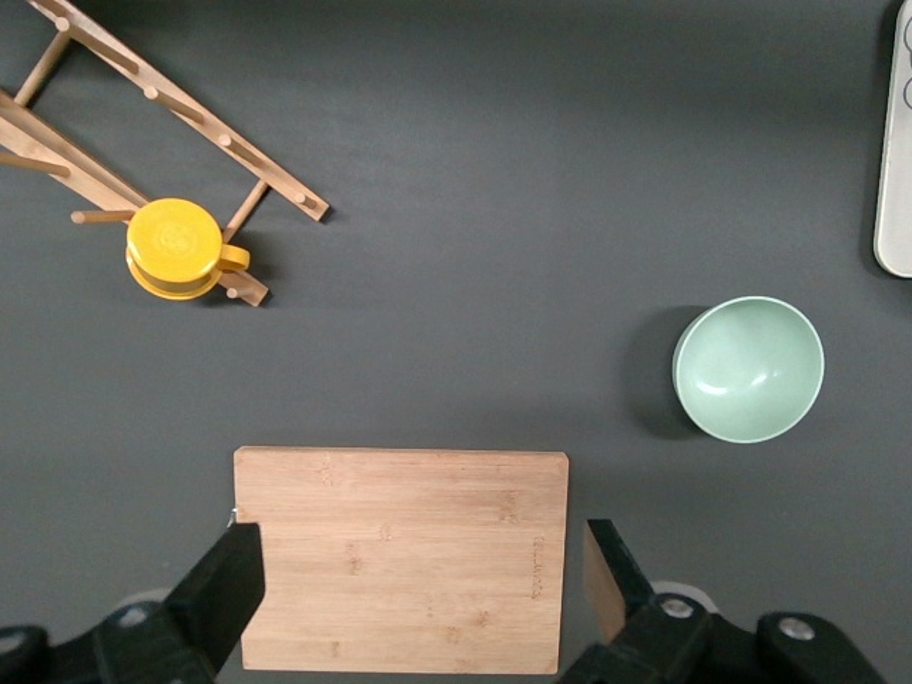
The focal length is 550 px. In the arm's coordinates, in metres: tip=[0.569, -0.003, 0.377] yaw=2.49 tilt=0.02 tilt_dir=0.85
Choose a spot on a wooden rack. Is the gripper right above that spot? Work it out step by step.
Wooden rack: at (174, 106)
Going straight down, the gripper lands at: (451, 370)
Gap right in the picture ~ -0.207 m
Gap up in the picture ~ 0.226 m
Picture right, in the arm's axes = (cos(yaw), sin(yaw)) = (cos(2.49), sin(2.49)) = (-0.795, 0.606)
Picture up, in the arm's axes = (-sin(yaw), cos(yaw)) = (-0.606, -0.795)
Move = gap right * picture right + gap up * picture up = -0.207 * (-0.795, 0.606) + 0.226 * (-0.606, -0.795) = (0.028, -0.305) m
Target = tip + move = (0.569, -0.003) + (0.028, -0.305) = (0.597, -0.308) m
Distance to move = sqrt(0.028**2 + (-0.305)**2) = 0.306 m
Lined up (within 0.02 m)? 0.306 >= 0.02, so no
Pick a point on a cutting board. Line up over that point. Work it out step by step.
Cutting board: at (401, 556)
Going straight down, the gripper lands at: (451, 370)
Gap right in the picture ~ -0.055 m
Gap up in the picture ~ -0.188 m
Picture right, in the arm's axes = (cos(yaw), sin(yaw)) = (cos(2.49), sin(2.49)) = (-0.795, 0.606)
Picture up, in the arm's axes = (-sin(yaw), cos(yaw)) = (-0.606, -0.795)
Move = gap right * picture right + gap up * picture up = -0.055 * (-0.795, 0.606) + (-0.188) * (-0.606, -0.795) = (0.158, 0.116) m
Target = tip + move = (0.569, -0.003) + (0.158, 0.116) = (0.727, 0.113) m
Distance to move = sqrt(0.158**2 + 0.116**2) = 0.196 m
Already lined up (within 0.02 m)? 0.196 >= 0.02, so no
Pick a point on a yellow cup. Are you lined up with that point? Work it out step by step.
Yellow cup: at (178, 251)
Going straight down, the gripper lands at: (451, 370)
Gap right in the picture ~ -0.207 m
Gap up in the picture ~ 0.114 m
Picture right, in the arm's axes = (cos(yaw), sin(yaw)) = (cos(2.49), sin(2.49)) = (-0.795, 0.606)
Picture up, in the arm's axes = (-sin(yaw), cos(yaw)) = (-0.606, -0.795)
Move = gap right * picture right + gap up * picture up = -0.207 * (-0.795, 0.606) + 0.114 * (-0.606, -0.795) = (0.095, -0.216) m
Target = tip + move = (0.569, -0.003) + (0.095, -0.216) = (0.664, -0.219) m
Distance to move = sqrt(0.095**2 + (-0.216)**2) = 0.236 m
Lined up (within 0.02 m)? 0.236 >= 0.02, so no
